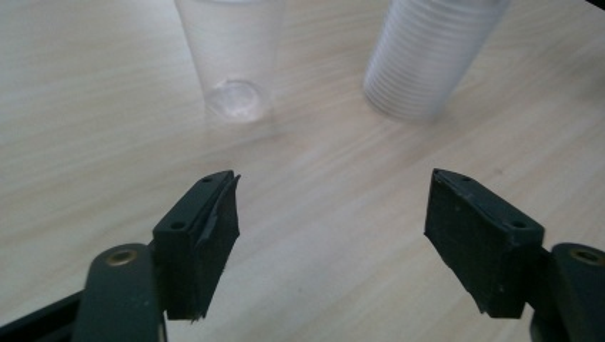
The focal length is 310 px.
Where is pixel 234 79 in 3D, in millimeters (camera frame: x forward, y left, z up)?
(195, 43, 58)

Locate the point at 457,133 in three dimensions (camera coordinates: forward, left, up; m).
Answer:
(0.249, -0.125, 0.031)

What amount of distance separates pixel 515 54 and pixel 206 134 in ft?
1.095

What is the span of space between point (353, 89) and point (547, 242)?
0.177m

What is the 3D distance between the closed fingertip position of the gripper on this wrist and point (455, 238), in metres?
0.045

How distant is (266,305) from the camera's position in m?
0.158

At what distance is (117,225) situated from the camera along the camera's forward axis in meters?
0.172

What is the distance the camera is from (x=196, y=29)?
0.547 feet

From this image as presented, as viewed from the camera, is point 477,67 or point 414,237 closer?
point 414,237

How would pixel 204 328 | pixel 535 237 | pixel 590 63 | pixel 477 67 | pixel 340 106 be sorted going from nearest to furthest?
pixel 535 237 → pixel 204 328 → pixel 340 106 → pixel 477 67 → pixel 590 63

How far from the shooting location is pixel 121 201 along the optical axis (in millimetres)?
180

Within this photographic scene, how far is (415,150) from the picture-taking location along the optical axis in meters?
0.233

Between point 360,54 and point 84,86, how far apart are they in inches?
9.04

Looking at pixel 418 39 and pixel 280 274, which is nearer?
pixel 280 274

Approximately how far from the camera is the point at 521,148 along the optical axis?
9.78 inches

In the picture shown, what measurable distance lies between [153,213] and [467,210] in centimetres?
16.3

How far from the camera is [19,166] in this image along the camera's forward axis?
184 mm

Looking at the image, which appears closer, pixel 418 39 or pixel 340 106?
pixel 418 39

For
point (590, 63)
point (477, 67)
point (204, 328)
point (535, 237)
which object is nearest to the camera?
point (535, 237)

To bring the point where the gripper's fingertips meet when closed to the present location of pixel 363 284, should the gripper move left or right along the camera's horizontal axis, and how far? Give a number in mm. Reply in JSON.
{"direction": "right", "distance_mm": 24}

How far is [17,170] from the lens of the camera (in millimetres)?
182

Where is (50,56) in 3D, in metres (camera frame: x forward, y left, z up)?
(0.239, 0.196, 0.090)

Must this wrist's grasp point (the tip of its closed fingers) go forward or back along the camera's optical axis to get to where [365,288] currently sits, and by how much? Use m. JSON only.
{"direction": "forward", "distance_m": 0.056}

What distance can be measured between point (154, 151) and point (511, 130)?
28.0 centimetres

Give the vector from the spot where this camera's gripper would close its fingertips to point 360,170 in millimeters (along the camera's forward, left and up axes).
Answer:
(101, -30, 8)

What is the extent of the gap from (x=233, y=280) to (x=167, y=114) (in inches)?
5.07

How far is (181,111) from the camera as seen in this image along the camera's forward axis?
224 millimetres
